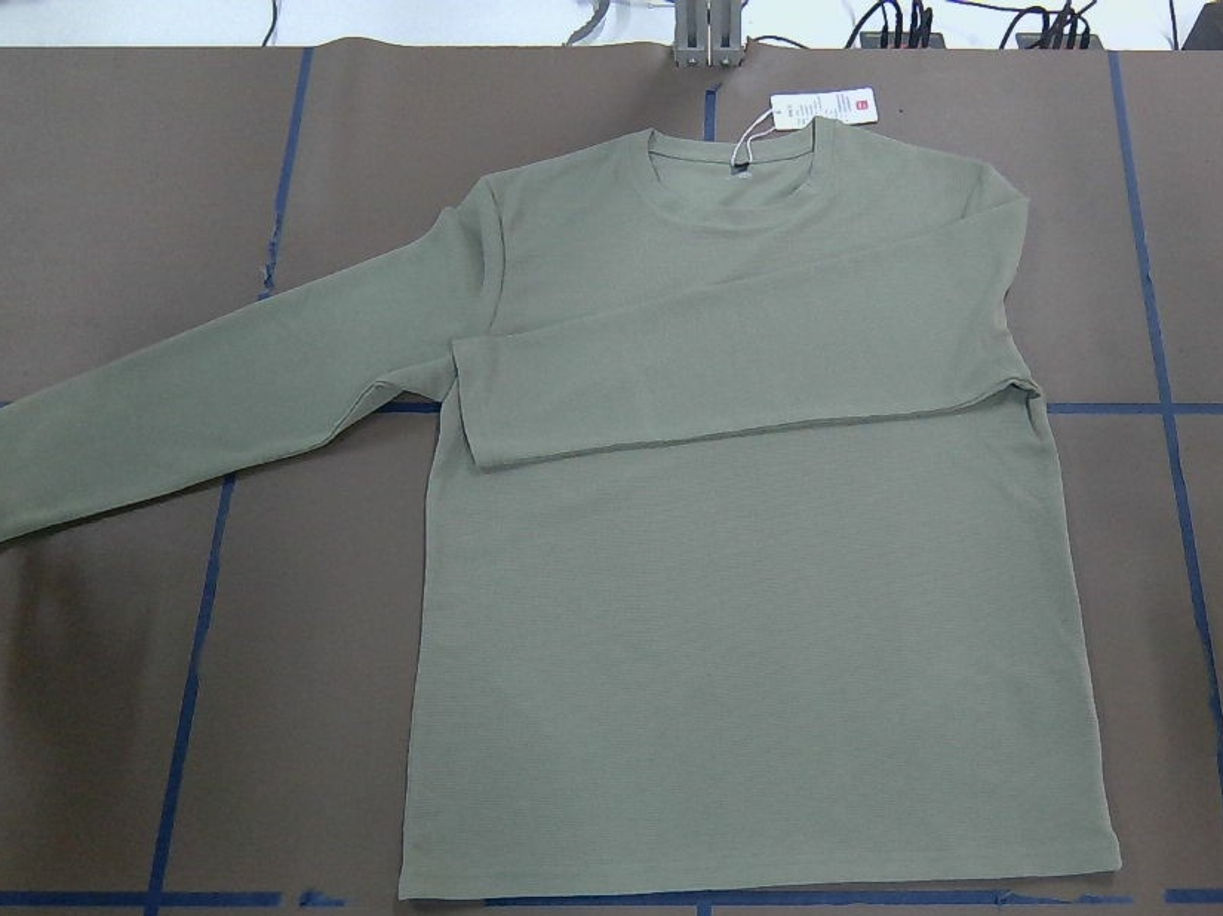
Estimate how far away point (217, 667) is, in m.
0.817
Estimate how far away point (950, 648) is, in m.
0.821
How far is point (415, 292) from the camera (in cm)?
93.6
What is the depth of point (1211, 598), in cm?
84.6
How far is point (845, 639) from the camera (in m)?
0.826
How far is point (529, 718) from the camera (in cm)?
80.1
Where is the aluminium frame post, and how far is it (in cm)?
(704, 33), 98.9 cm
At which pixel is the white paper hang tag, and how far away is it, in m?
(851, 104), 1.018 m
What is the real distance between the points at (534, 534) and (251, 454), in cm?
25.0
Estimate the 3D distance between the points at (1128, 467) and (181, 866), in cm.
81.2
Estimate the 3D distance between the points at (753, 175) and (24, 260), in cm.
67.0
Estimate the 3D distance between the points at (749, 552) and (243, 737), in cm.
41.7
